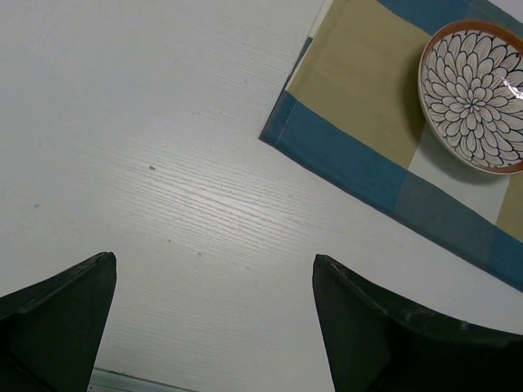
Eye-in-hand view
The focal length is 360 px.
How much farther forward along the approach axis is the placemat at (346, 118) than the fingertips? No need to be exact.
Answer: 29 centimetres
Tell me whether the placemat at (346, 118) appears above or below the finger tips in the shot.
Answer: above
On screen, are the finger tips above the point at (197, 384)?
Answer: yes
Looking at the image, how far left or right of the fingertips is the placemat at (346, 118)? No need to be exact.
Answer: right 15 centimetres
